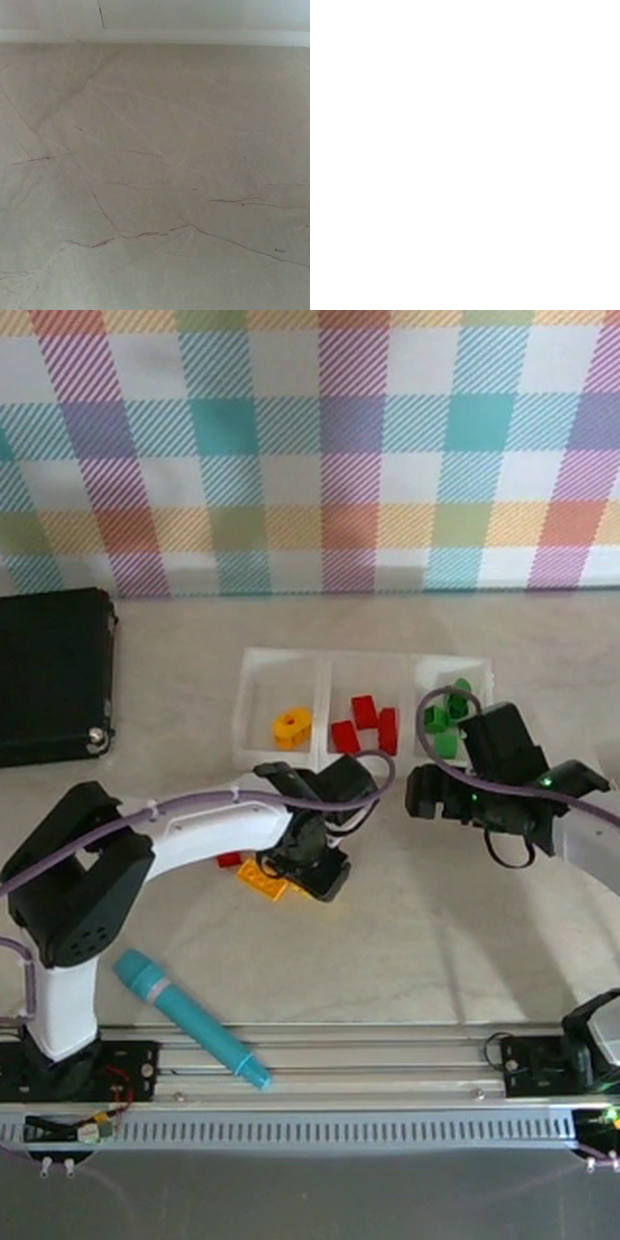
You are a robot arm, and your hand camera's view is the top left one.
Need depth of point column 41, row 169 from the camera. Use cm. Number only.
21.9
How far does the tray at column 201, row 15 lie from the point of view of this shot? Use cm. Number only.
16.5
Distance of point column 222, row 169 from the lens? Use cm. Number only.
20.1
